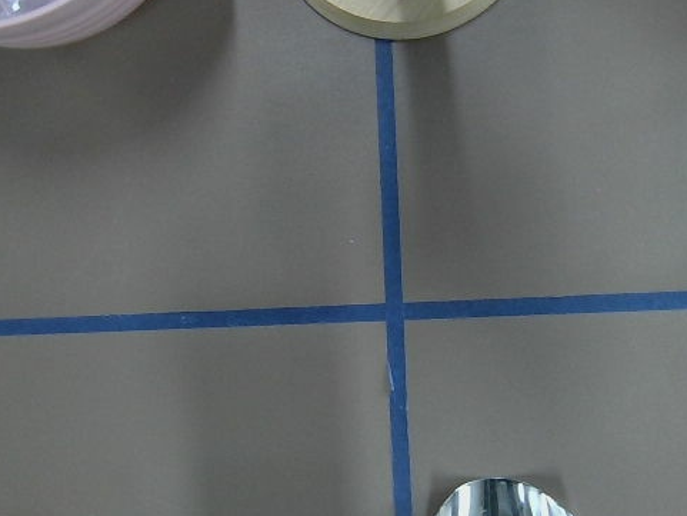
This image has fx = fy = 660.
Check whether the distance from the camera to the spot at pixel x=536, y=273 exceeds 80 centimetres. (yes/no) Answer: no
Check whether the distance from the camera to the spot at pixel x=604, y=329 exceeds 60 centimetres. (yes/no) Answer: no
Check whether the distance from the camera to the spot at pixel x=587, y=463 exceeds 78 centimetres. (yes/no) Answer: no
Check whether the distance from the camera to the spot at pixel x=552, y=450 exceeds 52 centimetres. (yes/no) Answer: no
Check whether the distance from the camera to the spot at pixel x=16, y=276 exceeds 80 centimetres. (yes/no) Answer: no
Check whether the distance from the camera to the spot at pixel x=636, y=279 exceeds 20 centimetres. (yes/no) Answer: yes
